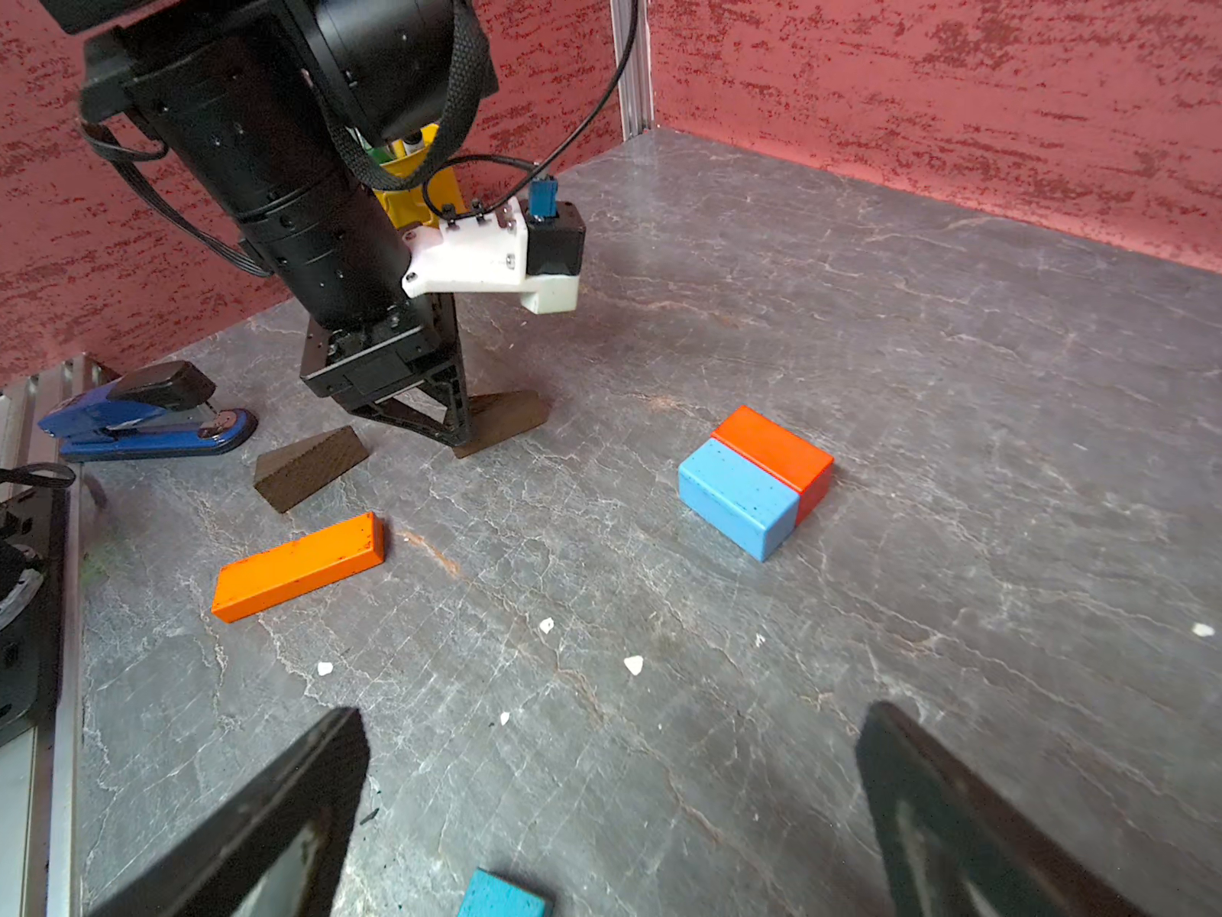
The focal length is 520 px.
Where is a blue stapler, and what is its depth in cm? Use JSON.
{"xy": [147, 415], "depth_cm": 37.4}
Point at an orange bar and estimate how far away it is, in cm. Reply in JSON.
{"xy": [279, 575], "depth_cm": 28.9}
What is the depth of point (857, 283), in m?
0.409
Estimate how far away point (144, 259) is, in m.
0.515
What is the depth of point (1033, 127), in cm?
41.8
